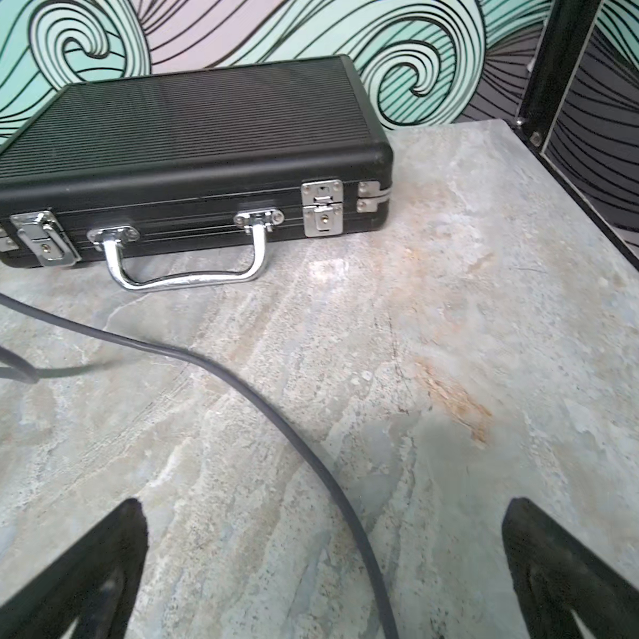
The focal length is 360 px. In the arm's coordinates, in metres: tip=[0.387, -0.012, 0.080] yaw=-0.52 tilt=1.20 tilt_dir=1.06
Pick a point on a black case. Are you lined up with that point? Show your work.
Black case: at (156, 154)
Spot straight below the gripper: (323, 575)
Offset right in the picture ≈ -0.118 m
Offset up in the picture ≈ 0.224 m
Picture right, in the arm's axes = (cos(yaw), sin(yaw)) = (cos(-0.52), sin(-0.52)) = (0.868, -0.497)
Picture up, in the arm's axes = (-sin(yaw), cos(yaw)) = (0.497, 0.868)
Move = offset right · picture right + offset up · picture up = -0.118 · (0.868, -0.497) + 0.224 · (0.497, 0.868) = (0.009, 0.253) m
Target = tip + move = (0.387, -0.012) + (0.009, 0.253) = (0.396, 0.241) m
Length of the move = √(0.009² + 0.253²) = 0.253 m
Lined up (within 0.02 m)? 0.253 ≥ 0.02, so no
